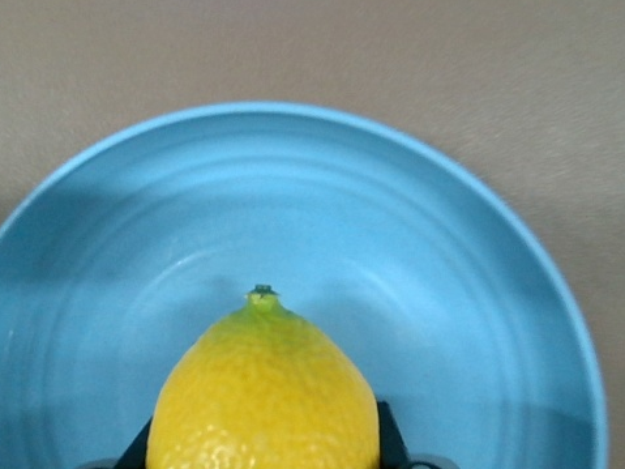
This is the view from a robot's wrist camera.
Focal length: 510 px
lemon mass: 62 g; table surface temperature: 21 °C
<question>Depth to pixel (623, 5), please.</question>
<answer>Roughly 6.1 inches.</answer>
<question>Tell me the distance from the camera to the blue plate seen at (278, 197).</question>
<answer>Looks like 6.0 inches.</answer>
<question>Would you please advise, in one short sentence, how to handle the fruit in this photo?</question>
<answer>Please grip it gently but firmly around its sides so that it isn't bruised or dropped.</answer>
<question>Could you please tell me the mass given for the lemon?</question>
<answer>62 g</answer>
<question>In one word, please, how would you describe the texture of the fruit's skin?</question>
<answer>Bumpy</answer>
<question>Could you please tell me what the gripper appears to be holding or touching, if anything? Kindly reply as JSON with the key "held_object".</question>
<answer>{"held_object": "lemon"}</answer>
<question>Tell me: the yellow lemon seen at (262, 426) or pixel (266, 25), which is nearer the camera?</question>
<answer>It's the yellow lemon seen at (262, 426).</answer>
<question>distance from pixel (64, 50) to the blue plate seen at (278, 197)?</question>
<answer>The distance is about 3.5 inches.</answer>
